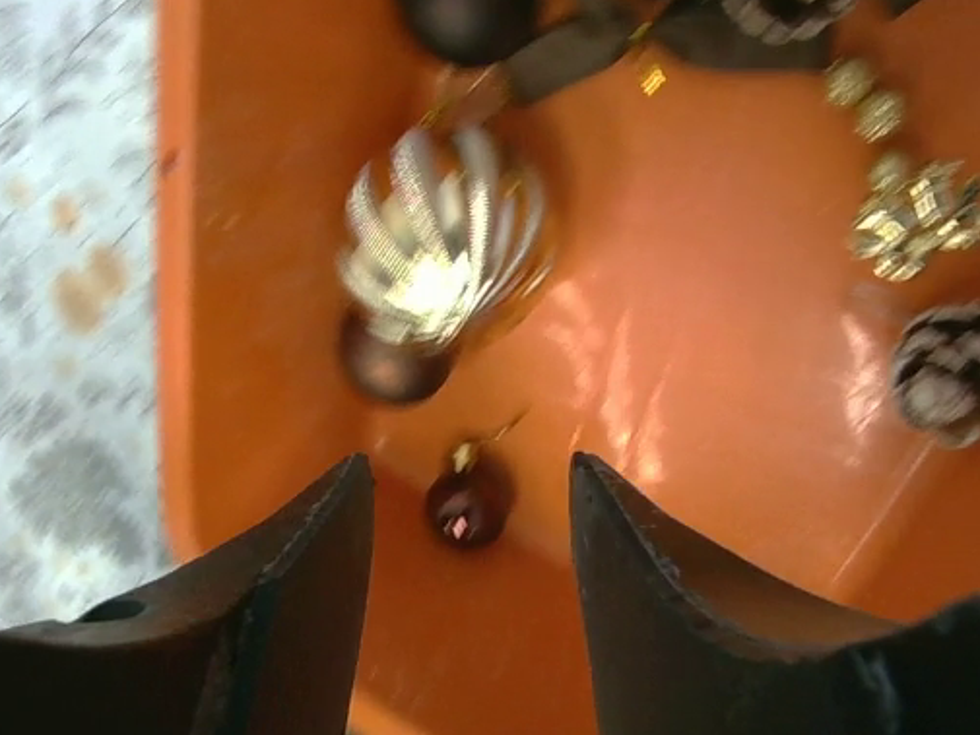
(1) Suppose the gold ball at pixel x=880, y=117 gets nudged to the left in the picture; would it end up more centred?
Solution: yes
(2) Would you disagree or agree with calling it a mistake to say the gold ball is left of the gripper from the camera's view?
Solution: agree
